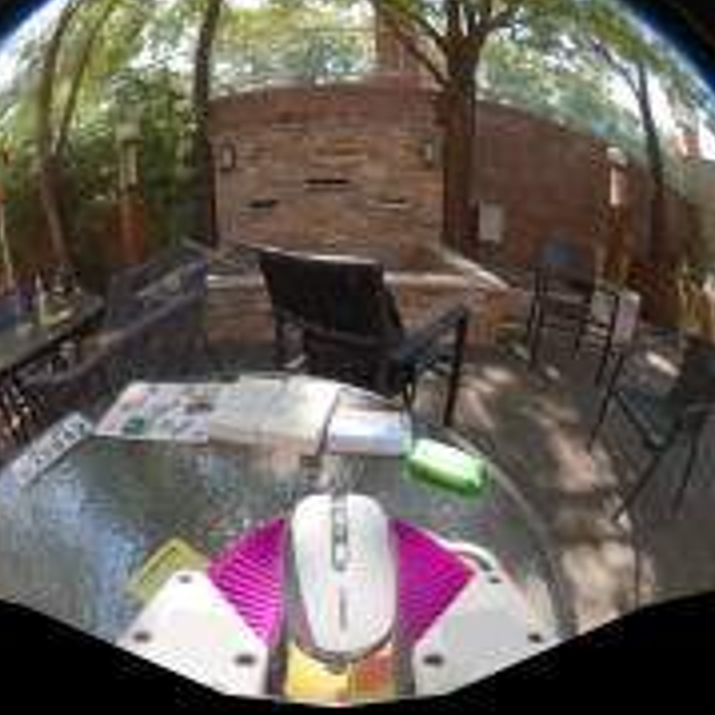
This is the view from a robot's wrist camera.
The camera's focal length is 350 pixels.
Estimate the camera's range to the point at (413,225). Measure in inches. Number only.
148.7
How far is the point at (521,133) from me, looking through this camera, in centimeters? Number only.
333.4
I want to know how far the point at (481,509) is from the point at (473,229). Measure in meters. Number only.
4.172
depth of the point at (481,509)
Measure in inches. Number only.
13.5
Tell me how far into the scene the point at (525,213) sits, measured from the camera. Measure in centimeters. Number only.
384.9
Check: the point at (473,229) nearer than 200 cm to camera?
No.
